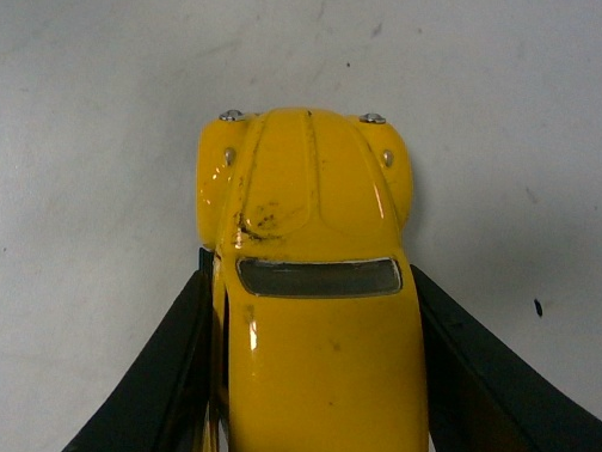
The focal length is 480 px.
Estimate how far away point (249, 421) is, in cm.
7.1
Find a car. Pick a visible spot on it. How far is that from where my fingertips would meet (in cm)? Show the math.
Where the fingertips would meet: pixel (282, 283), depth ≈ 10.0 cm
Car: pixel (318, 359), depth ≈ 7.4 cm
Ahead = object depth - fingertip depth = 7.4 - 10.0 = -2.6 cm
Right of the fingertips ≈ 0.4 cm
Down from the fingertips ≈ 0.6 cm
Straight-line distance = sqrt(ahead^2 + right^2 + down^2) = sqrt((-2.6)^2 + 0.4^2 + 0.6^2) = 2.7 cm
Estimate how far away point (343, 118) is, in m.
0.10
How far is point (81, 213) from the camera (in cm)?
11.4
